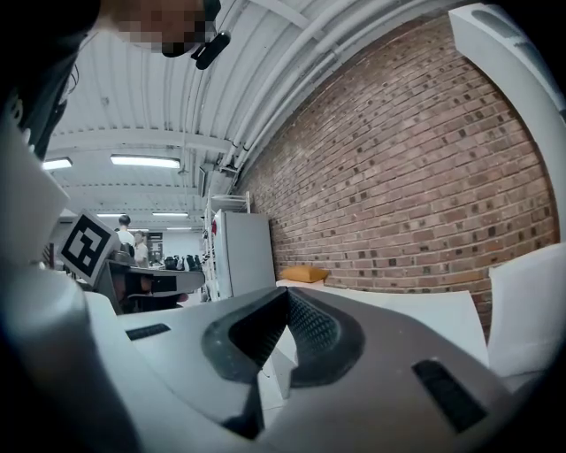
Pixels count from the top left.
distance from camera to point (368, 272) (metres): 0.71
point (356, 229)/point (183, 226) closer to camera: point (356, 229)
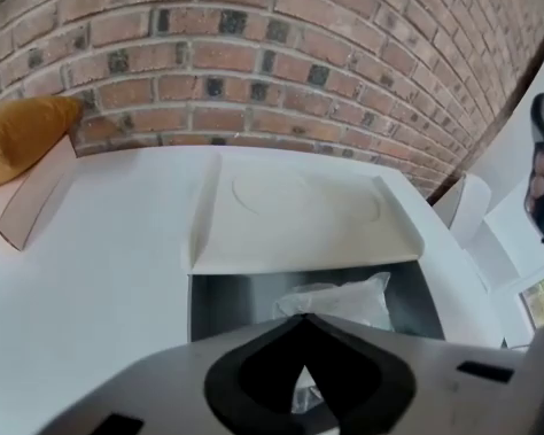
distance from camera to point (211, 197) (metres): 0.16
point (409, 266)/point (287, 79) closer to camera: point (409, 266)
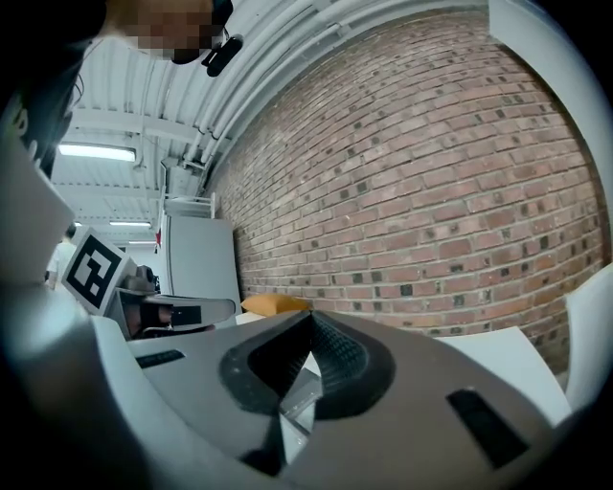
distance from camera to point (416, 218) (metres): 0.42
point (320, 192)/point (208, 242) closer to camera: point (320, 192)
